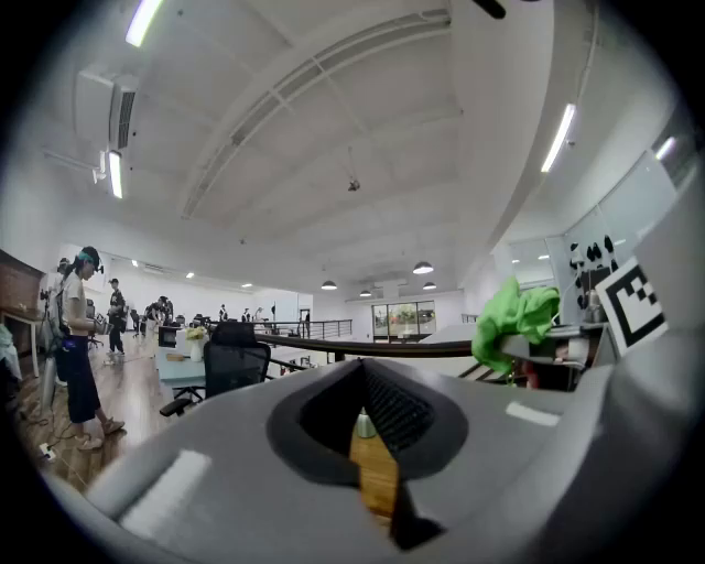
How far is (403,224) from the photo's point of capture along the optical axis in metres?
3.886

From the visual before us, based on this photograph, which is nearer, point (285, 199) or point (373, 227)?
point (285, 199)

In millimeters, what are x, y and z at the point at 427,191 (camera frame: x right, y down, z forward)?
(1439, -1794, 2919)

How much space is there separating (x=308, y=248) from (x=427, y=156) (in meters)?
3.917

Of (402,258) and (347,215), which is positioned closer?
(347,215)

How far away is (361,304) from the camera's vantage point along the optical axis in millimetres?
7276

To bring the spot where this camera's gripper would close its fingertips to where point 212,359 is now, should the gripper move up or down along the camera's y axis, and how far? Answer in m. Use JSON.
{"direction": "down", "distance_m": 0.516}

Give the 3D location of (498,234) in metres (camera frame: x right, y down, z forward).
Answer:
(2.053, -0.669, 1.897)

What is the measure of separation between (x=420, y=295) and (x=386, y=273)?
1.714 m

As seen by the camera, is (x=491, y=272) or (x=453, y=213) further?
(x=453, y=213)

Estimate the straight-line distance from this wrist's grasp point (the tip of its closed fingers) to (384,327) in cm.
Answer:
707.2

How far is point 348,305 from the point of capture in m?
7.186

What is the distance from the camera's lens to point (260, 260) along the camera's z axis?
4.310 m

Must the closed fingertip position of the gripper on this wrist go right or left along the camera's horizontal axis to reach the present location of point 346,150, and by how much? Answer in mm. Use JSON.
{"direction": "left", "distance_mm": 158}

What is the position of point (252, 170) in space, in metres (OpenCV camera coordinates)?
(-1.767, -1.887, 2.233)

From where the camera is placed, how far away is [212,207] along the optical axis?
276.8 centimetres

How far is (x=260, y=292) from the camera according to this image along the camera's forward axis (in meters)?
5.269

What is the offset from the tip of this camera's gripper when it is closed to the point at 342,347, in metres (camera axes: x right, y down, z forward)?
(-0.099, 0.382, 0.907)

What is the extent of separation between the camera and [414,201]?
3.184 m

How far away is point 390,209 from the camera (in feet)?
11.367

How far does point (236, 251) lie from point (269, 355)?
3.985 meters

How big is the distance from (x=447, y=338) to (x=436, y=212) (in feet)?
9.379

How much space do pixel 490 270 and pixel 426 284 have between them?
10.912 ft

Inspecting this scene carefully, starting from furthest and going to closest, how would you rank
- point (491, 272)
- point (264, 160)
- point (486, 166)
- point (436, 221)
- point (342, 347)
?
point (436, 221), point (491, 272), point (264, 160), point (486, 166), point (342, 347)

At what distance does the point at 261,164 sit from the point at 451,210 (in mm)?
3948

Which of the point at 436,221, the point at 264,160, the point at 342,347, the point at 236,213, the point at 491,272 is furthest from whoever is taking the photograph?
the point at 436,221

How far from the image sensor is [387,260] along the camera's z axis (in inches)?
218.25
